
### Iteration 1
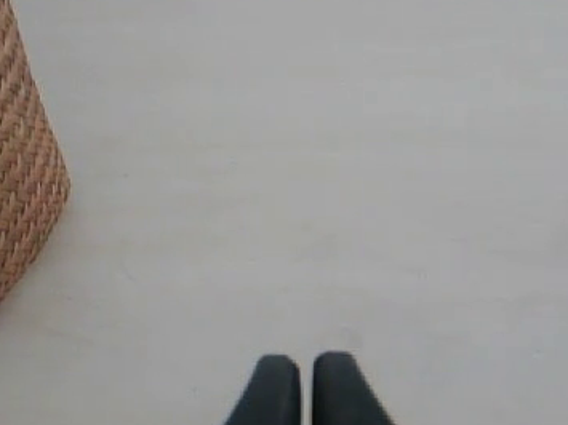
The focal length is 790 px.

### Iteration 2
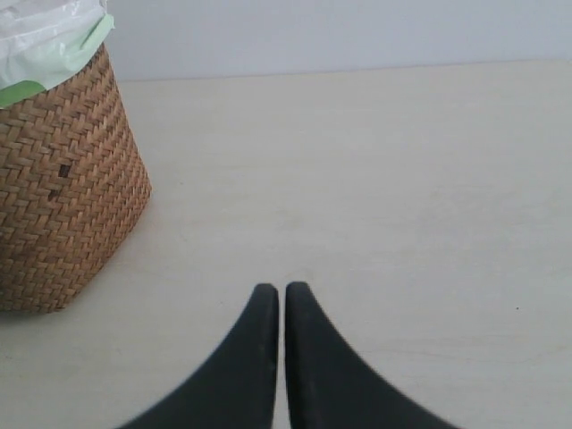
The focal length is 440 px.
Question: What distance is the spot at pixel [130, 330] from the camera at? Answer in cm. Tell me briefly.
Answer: Depth: 31.9 cm.

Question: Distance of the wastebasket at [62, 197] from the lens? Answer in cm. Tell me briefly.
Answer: It's roughly 29.4 cm from the lens.

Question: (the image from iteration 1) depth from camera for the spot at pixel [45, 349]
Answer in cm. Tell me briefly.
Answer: Estimated at 36.1 cm.

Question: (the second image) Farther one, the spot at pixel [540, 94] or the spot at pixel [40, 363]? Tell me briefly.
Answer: That's the spot at pixel [540, 94].

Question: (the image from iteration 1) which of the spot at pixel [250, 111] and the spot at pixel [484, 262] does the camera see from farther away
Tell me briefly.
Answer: The spot at pixel [250, 111] is the farther one.

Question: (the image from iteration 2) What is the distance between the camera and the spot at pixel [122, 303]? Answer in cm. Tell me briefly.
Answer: About 33.9 cm from the camera.

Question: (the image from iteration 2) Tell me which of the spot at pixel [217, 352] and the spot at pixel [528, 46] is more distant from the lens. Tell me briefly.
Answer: the spot at pixel [528, 46]

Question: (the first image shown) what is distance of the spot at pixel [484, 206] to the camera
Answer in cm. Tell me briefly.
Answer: Roughly 41.2 cm from the viewpoint.

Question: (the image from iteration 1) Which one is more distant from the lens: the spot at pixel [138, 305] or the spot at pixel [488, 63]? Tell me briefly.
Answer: That's the spot at pixel [488, 63].

